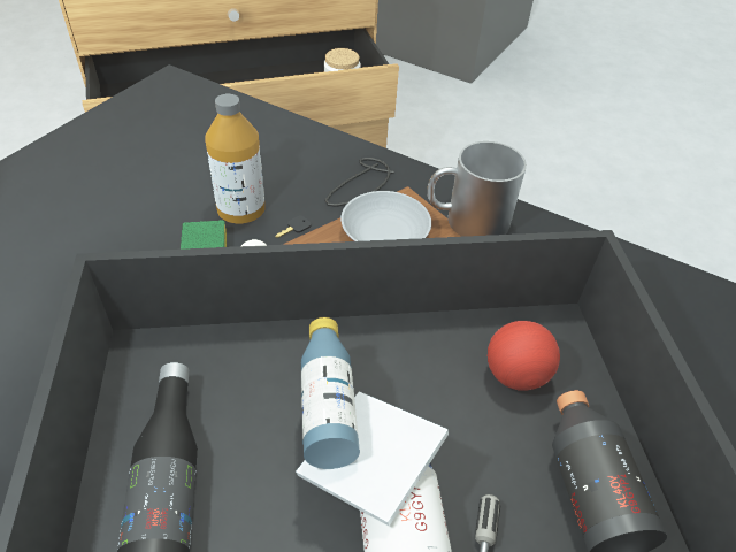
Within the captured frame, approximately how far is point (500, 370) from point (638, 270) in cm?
31.2

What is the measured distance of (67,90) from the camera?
2.432m

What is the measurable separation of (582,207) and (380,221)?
4.508 ft

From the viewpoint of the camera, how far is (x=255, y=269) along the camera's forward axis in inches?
27.70

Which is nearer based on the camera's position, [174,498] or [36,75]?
[174,498]

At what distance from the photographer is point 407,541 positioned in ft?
1.707

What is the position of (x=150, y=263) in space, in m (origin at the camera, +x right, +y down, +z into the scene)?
(-0.235, -0.013, 0.679)

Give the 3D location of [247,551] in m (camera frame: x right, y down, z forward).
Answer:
(-0.111, 0.254, 0.581)

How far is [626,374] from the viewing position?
70.0 centimetres

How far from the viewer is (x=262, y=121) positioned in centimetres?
107.4

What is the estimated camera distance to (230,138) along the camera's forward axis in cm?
80.1

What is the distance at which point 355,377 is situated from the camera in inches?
28.30

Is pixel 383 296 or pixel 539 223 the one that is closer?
pixel 383 296

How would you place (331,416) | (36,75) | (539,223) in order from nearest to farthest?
(331,416), (539,223), (36,75)

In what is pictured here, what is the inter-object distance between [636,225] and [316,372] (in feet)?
5.649

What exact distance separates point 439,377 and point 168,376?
0.978 ft

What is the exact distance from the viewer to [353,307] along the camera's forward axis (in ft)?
2.525
